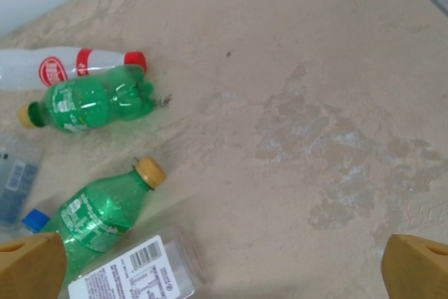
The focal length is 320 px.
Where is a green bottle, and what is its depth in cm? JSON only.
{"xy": [89, 103], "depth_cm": 33.8}
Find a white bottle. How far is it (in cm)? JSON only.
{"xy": [53, 68], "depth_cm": 38.5}
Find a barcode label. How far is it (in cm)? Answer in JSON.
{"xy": [130, 286], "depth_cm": 26.1}
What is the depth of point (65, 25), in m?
0.491
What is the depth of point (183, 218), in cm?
31.5
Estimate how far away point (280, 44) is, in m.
0.367
